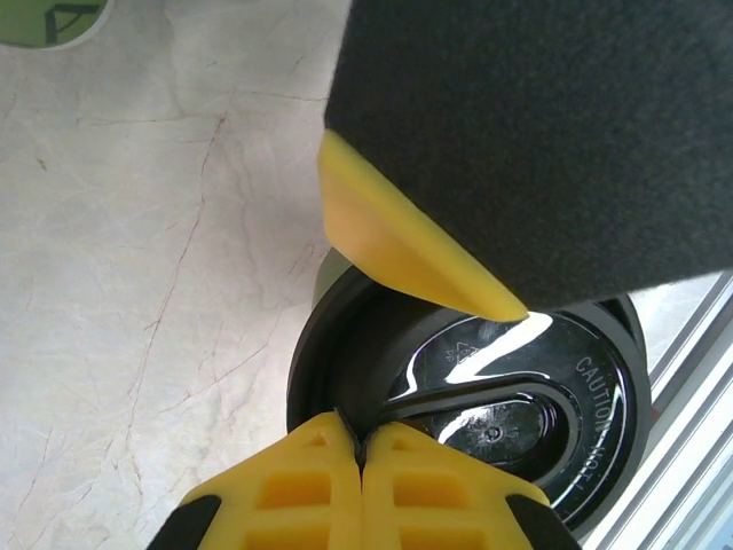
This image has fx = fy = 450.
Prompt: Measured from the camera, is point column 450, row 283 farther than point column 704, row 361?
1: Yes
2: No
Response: 2

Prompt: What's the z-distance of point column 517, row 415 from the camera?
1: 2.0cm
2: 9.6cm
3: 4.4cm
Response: 2

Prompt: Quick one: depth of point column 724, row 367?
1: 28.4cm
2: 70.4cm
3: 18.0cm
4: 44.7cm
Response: 1

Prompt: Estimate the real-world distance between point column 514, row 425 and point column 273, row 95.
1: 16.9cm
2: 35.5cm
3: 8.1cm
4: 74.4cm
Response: 1

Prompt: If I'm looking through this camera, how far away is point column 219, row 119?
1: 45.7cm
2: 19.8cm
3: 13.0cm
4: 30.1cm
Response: 2

